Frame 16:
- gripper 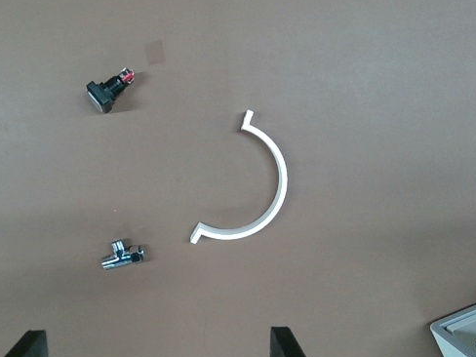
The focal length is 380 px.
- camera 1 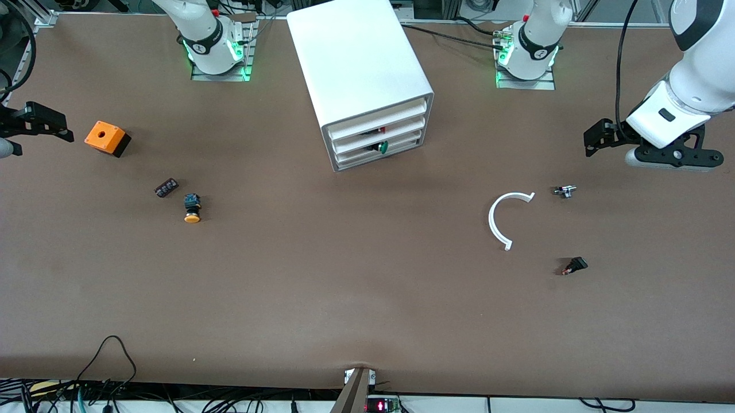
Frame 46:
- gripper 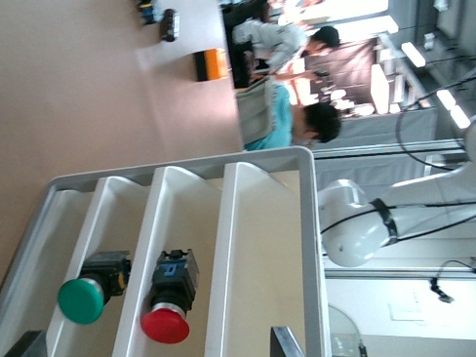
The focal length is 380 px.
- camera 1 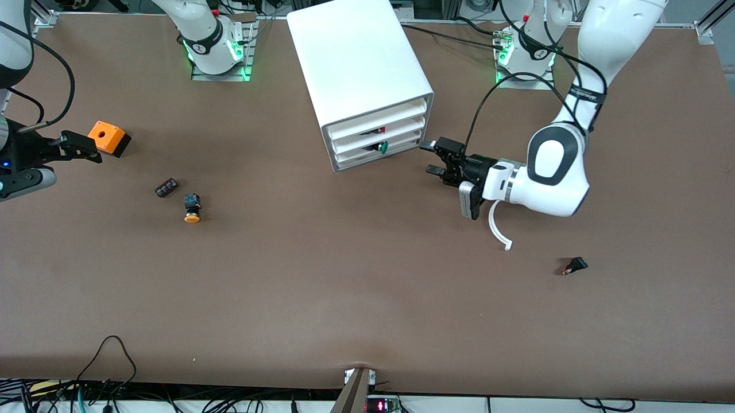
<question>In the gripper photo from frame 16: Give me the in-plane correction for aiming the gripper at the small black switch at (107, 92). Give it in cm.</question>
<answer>left 8.7 / up 16.4</answer>
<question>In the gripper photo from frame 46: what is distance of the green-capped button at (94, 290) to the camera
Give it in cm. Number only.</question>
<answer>29.2</answer>
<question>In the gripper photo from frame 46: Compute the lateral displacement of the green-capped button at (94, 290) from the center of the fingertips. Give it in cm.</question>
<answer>left 6.0</answer>
